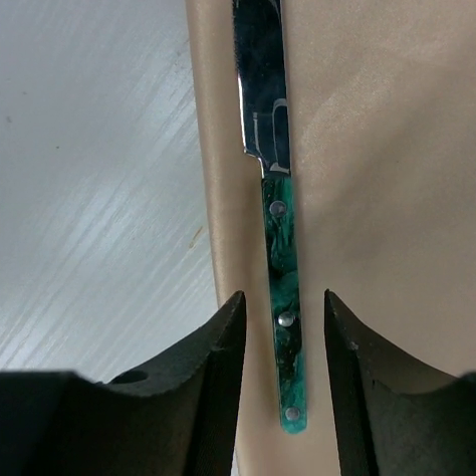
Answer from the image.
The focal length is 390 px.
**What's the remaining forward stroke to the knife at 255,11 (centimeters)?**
6.7

